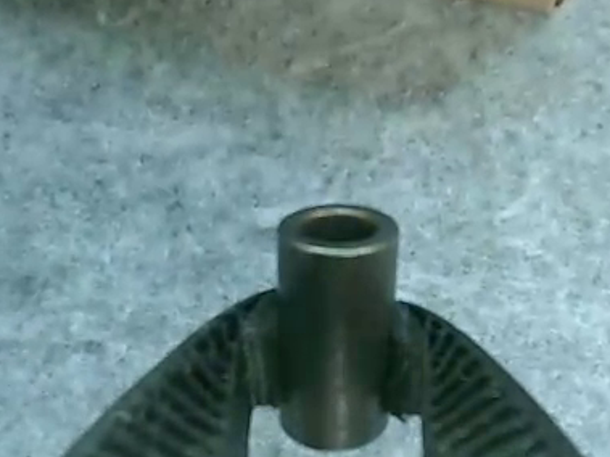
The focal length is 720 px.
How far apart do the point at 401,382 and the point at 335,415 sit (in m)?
0.01

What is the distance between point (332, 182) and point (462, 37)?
0.04 metres

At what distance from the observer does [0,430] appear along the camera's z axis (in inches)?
6.84

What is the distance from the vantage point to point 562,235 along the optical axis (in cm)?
15.5

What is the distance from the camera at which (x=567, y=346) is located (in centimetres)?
15.4

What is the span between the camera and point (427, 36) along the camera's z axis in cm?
16.1

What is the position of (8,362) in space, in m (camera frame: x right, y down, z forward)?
(-0.066, 0.030, 0.174)

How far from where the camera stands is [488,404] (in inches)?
3.88

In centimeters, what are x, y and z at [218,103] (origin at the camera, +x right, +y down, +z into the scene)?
(-2.0, -2.9, 16.9)

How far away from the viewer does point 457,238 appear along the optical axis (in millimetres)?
159

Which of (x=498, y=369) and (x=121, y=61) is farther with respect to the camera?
(x=121, y=61)

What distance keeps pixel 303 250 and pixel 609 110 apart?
87mm

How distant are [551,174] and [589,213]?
12 millimetres

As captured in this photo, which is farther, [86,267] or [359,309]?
[86,267]

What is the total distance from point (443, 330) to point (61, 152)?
103mm

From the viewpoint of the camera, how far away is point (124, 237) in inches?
6.73

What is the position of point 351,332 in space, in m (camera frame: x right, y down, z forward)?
(0.007, 0.016, 0.111)

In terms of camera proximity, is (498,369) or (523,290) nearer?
(498,369)

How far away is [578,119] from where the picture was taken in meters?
0.15

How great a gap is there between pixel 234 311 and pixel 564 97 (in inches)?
3.49

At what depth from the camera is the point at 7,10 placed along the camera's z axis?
0.18 meters
